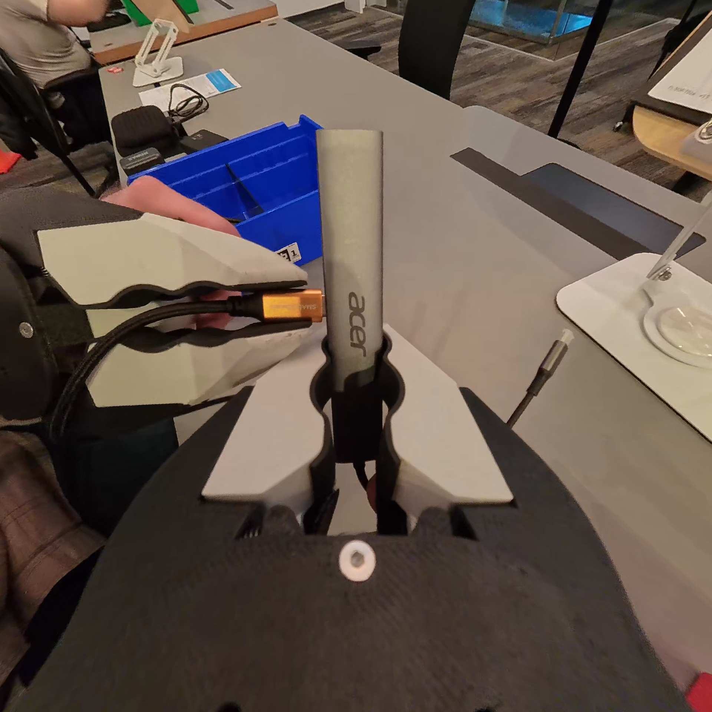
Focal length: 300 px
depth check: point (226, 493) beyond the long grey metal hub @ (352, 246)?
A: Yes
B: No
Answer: B
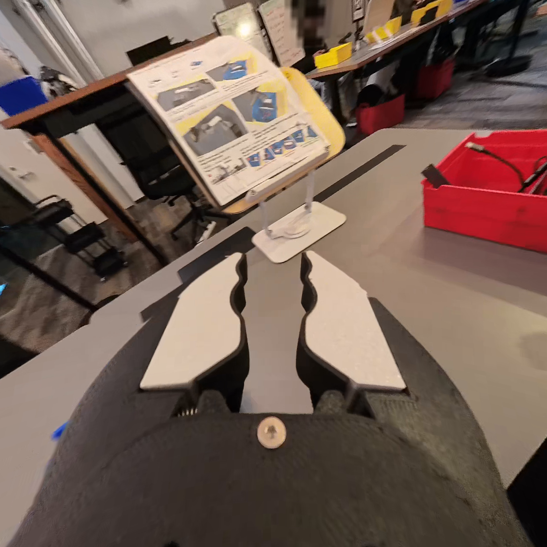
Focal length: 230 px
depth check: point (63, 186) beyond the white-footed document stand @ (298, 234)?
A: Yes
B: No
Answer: A
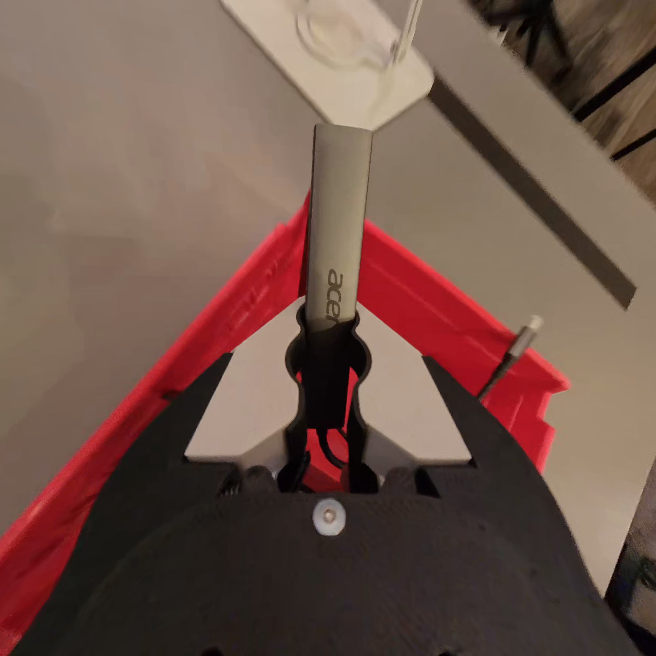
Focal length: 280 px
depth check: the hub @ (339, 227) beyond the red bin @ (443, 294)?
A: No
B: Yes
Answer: A
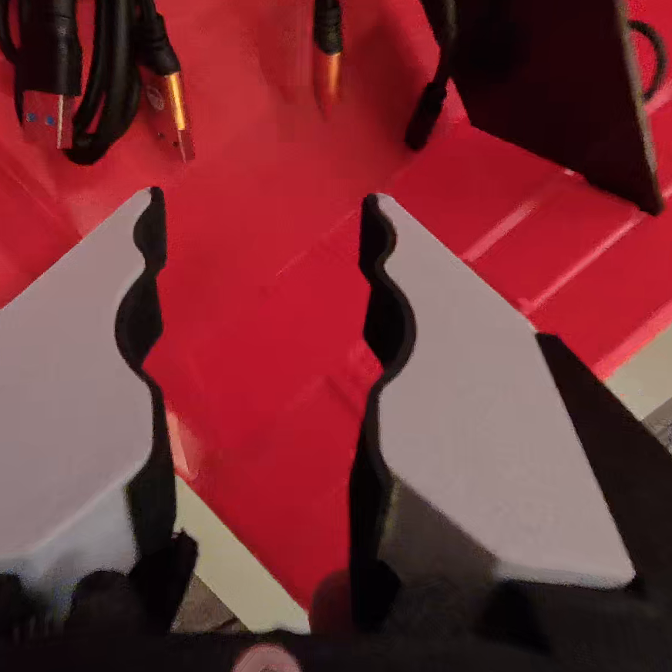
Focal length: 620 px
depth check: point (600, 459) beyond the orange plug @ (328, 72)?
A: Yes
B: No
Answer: B
